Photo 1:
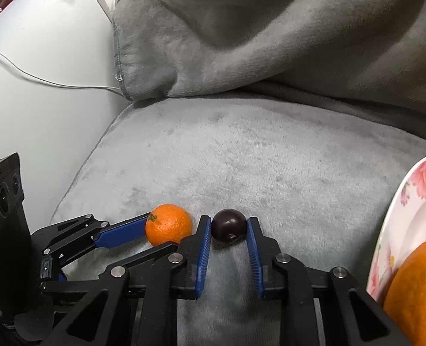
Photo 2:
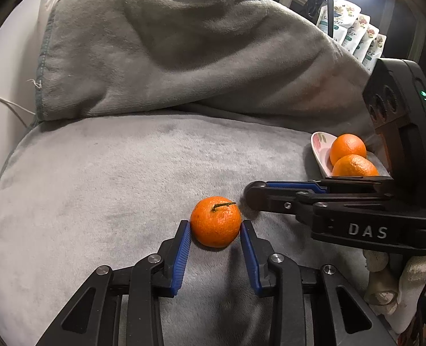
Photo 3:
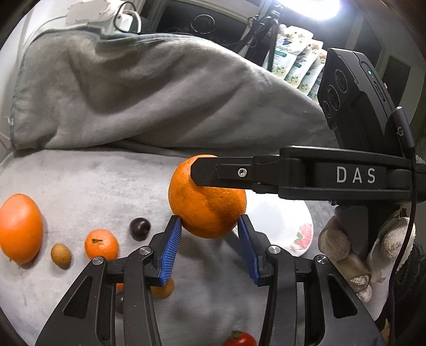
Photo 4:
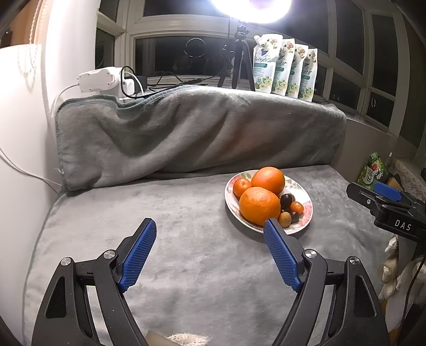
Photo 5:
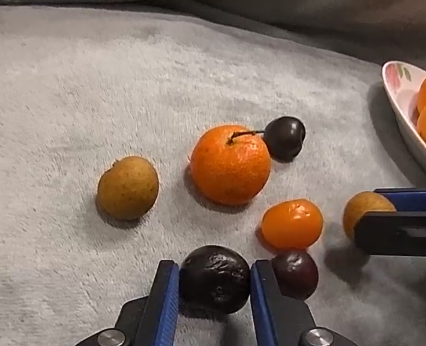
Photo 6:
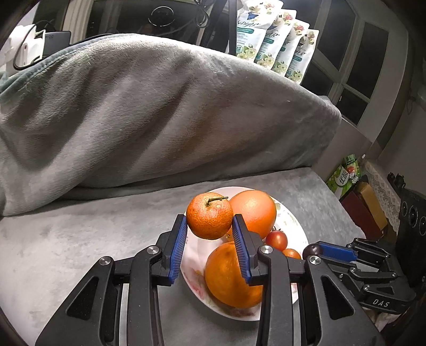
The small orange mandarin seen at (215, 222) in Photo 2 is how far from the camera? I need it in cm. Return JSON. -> {"result_cm": 10.9}
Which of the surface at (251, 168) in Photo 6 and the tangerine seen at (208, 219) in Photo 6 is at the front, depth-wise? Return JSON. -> {"result": "tangerine seen at (208, 219) in Photo 6"}
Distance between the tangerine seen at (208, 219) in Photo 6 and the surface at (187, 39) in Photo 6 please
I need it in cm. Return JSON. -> {"result_cm": 29.8}
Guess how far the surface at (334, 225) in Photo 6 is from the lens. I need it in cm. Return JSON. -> {"result_cm": 26.8}
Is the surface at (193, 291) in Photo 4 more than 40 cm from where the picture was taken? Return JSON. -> {"result": false}
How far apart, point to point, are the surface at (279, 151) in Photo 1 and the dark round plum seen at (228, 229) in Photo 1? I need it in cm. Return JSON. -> {"result_cm": 7.9}
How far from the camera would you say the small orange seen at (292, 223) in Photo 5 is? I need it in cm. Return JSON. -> {"result_cm": 15.0}
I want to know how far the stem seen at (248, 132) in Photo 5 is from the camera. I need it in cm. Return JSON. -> {"result_cm": 15.1}
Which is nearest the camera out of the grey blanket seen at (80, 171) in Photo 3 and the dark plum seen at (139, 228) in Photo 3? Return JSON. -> {"result": "dark plum"}
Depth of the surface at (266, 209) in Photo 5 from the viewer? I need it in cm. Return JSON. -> {"result_cm": 17.2}
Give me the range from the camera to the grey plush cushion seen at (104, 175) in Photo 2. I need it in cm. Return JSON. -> {"result_cm": 13.9}
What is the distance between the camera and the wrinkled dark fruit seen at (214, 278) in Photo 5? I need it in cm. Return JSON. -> {"result_cm": 11.7}
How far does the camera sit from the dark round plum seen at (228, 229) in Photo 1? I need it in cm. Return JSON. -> {"result_cm": 11.7}
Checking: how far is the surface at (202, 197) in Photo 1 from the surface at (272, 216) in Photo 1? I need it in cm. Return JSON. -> {"result_cm": 6.0}
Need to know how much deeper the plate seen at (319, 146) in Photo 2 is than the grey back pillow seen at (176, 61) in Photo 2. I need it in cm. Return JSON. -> {"result_cm": 5.0}
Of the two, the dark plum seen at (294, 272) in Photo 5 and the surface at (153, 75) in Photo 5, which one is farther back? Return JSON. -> {"result": "surface at (153, 75) in Photo 5"}
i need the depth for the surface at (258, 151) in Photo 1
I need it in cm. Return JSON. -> {"result_cm": 15.9}
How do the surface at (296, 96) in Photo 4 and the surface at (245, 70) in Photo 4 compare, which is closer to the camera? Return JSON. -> {"result": "surface at (245, 70) in Photo 4"}
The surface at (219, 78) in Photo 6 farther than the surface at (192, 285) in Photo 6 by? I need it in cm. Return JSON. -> {"result_cm": 2.7}
